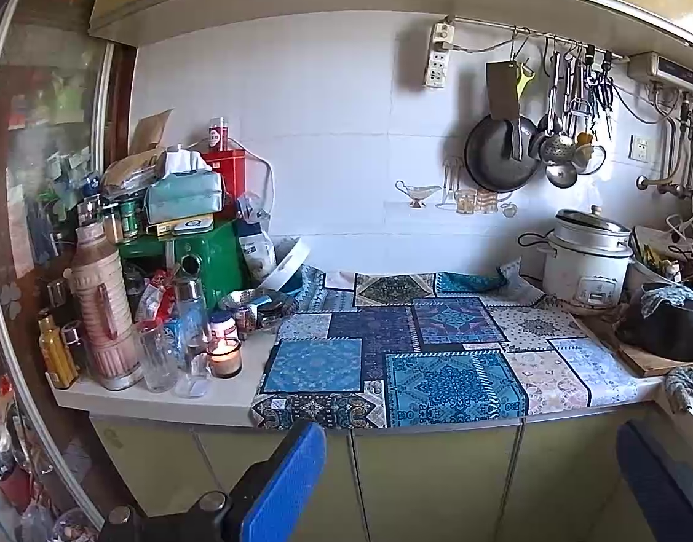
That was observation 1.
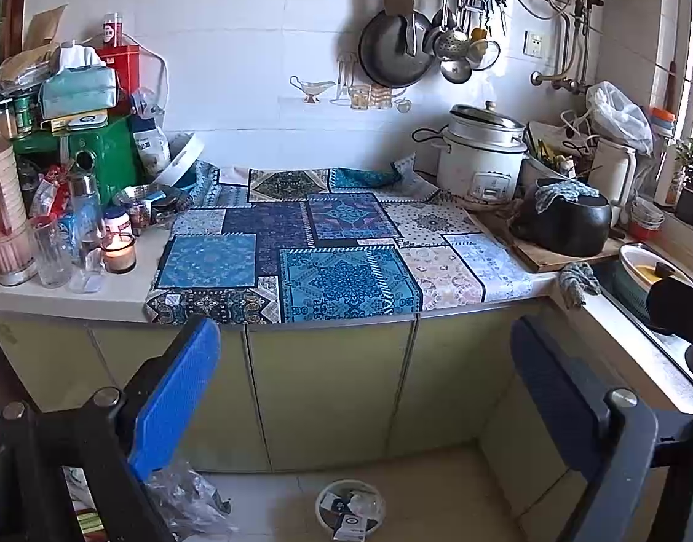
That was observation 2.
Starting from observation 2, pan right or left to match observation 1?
left
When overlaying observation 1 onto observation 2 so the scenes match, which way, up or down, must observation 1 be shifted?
up
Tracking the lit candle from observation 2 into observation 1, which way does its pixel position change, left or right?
right
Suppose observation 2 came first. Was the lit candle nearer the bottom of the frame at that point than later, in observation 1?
no
